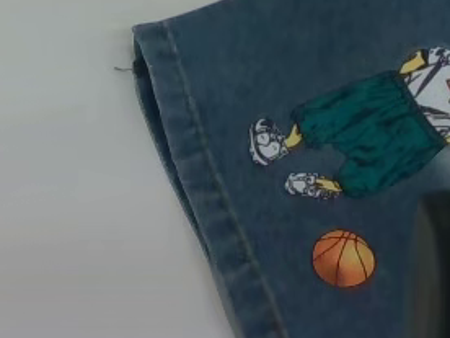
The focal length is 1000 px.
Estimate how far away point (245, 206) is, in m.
0.47
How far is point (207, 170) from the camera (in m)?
0.47
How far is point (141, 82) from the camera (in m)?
0.50
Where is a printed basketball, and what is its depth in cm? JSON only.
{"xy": [343, 258], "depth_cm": 45.4}
